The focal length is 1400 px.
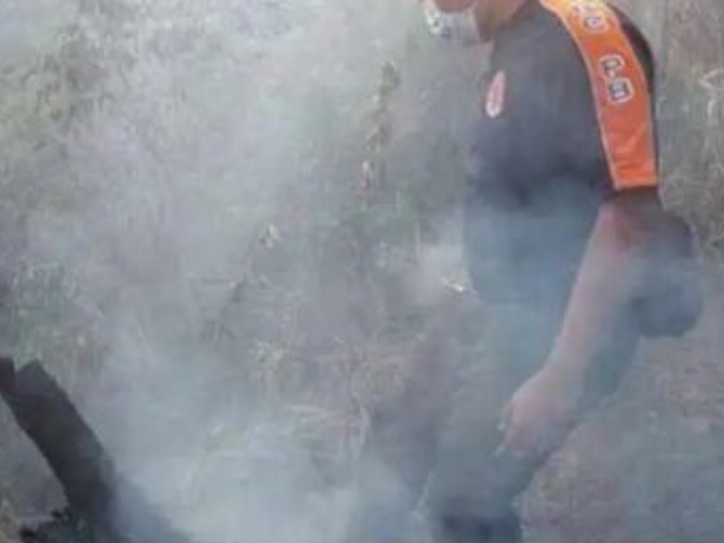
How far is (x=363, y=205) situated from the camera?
4.93 m

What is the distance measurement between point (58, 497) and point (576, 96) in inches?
81.8

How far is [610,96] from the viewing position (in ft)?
8.65

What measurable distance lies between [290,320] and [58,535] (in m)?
1.71

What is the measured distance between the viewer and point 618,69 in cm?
266

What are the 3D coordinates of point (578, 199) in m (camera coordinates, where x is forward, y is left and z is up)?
(2.82, -0.44, 0.15)

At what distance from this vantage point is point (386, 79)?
15.0ft

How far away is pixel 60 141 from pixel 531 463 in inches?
97.2

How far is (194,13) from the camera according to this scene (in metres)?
5.01

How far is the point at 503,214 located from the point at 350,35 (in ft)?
9.06

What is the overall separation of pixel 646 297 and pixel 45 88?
2.55 metres

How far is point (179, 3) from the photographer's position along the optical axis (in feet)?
16.4

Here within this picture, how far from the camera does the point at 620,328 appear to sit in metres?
2.81

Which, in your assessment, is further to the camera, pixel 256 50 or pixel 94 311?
pixel 256 50

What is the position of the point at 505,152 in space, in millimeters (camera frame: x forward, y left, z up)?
(2835, -293, 243)

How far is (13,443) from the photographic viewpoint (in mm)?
4086

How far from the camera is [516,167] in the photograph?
9.27ft

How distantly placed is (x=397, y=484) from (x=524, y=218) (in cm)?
68

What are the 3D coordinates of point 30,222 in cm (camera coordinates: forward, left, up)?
(460, 107, 16)
